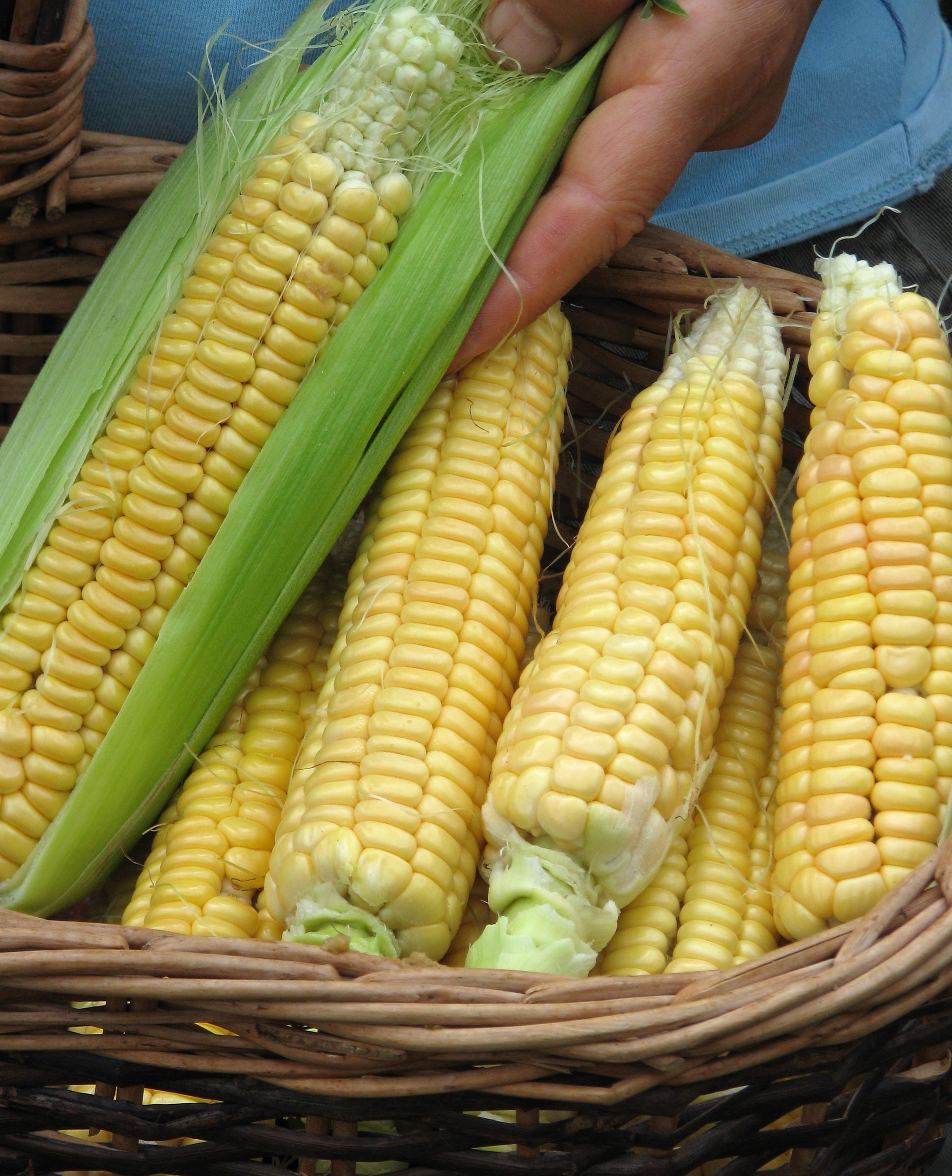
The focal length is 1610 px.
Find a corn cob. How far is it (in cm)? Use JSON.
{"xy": [633, 649], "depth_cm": 41.4}
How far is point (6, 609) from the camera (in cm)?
46.0
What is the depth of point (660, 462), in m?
0.450
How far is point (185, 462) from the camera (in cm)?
46.0
